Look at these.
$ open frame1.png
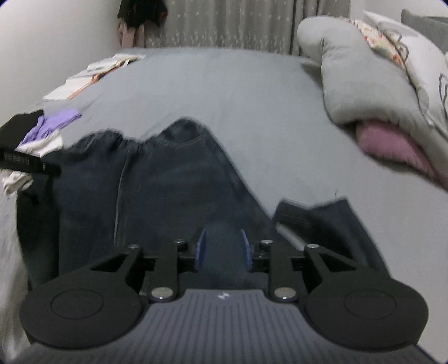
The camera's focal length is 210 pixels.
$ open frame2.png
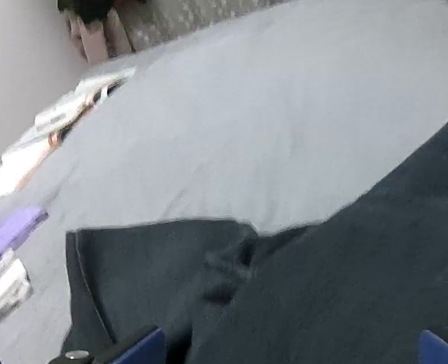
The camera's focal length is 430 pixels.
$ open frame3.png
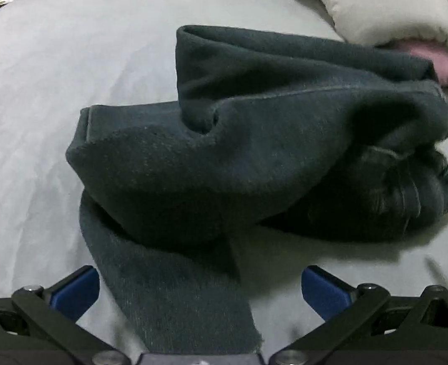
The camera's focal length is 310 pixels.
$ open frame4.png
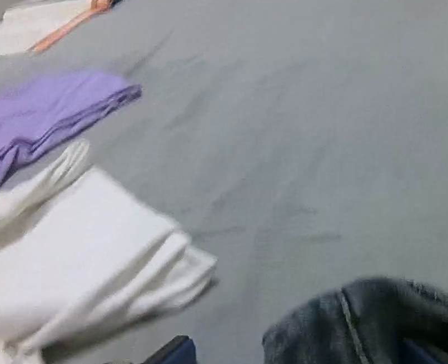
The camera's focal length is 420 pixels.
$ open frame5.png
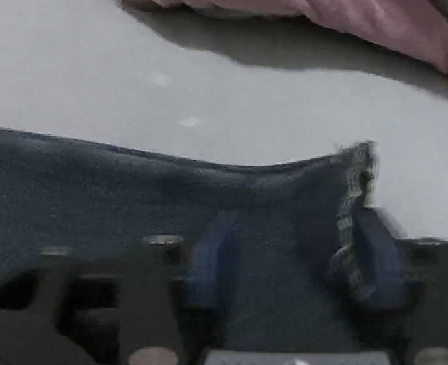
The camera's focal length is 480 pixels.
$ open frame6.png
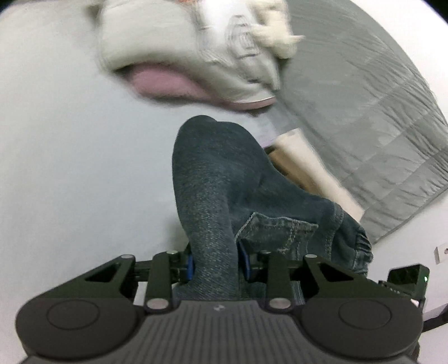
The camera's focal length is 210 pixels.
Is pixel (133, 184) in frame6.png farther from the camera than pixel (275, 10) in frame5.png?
yes

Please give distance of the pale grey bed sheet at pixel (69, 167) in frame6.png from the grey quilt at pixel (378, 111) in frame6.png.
around 87.7cm

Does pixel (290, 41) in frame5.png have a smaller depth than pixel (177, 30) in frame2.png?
yes

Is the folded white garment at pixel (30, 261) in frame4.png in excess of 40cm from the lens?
no

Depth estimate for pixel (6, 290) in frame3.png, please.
around 17.1cm

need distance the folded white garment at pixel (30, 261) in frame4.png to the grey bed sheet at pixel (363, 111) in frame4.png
around 25.9cm

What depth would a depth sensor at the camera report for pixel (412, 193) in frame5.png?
around 21.4cm

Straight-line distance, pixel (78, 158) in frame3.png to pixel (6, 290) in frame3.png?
around 12.7cm

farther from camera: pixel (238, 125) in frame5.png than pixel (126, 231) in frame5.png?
yes

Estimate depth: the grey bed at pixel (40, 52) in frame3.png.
around 44.6cm

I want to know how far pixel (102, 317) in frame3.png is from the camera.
around 17.3cm

